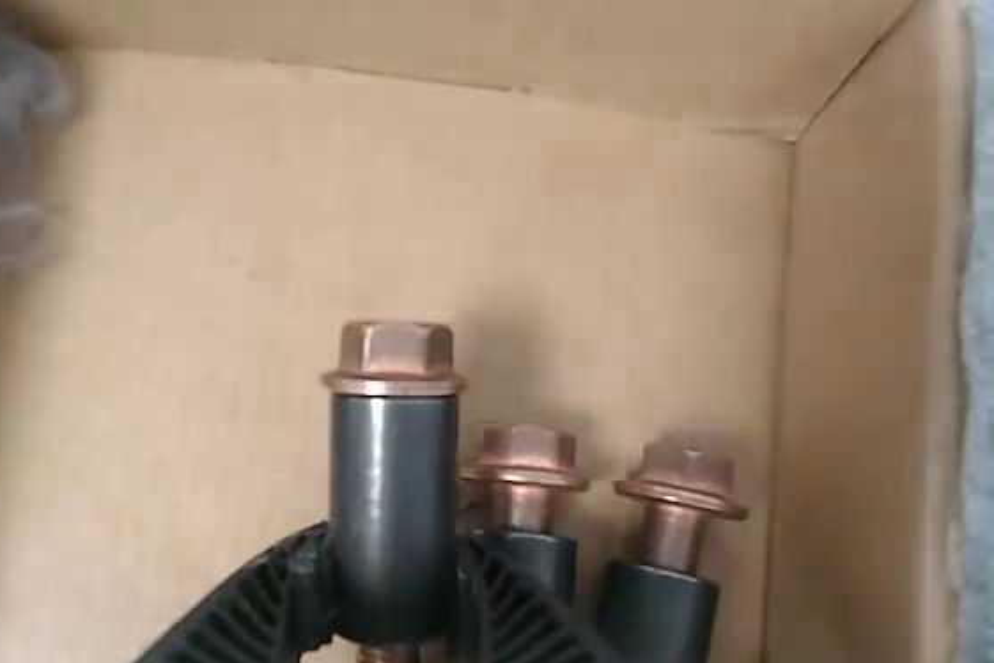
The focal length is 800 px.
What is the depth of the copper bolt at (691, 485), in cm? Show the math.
Real size ≈ 2.2 cm
Edges: (638, 541), (723, 453)
Size in the image = sqrt((723 - 638)^2 + (541 - 453)^2) = 122 px
Distance from the camera = focal length * real size / size in the image = 800 * 2.2 / 122 = 14.4 cm
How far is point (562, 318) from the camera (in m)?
0.167
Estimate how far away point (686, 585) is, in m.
0.141
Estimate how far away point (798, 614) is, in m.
0.148
